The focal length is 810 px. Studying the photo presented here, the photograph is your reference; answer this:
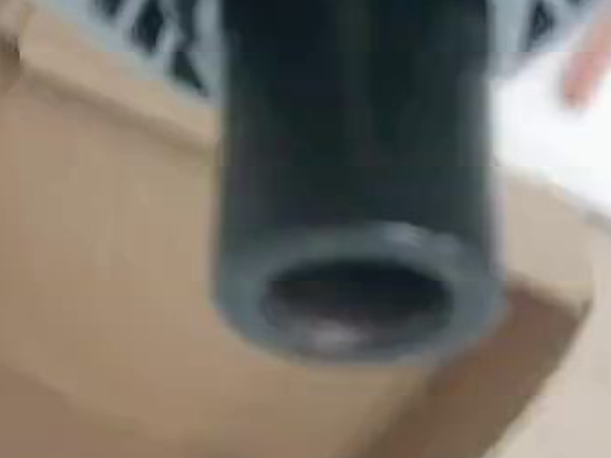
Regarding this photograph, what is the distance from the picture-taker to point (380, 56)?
10.3 cm

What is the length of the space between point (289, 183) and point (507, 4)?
0.132ft

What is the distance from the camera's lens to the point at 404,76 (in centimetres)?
10.2

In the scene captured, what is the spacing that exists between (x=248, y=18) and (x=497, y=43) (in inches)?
1.42

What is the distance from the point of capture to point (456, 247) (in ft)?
0.323

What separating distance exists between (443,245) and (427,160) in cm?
1.1

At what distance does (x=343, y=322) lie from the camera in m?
0.118

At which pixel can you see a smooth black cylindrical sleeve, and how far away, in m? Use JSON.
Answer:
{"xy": [359, 186], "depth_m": 0.096}

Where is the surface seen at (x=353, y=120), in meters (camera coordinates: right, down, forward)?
(0.006, -0.013, 0.099)

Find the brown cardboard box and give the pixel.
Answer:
[115, 331]

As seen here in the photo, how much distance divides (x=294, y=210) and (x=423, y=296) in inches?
1.02

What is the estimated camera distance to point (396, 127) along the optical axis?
0.326 ft

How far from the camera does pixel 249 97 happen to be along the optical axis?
0.356ft

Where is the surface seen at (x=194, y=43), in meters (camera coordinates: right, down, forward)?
(-0.016, -0.027, 0.118)

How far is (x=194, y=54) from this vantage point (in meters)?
0.120

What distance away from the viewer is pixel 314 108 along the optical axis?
101 mm
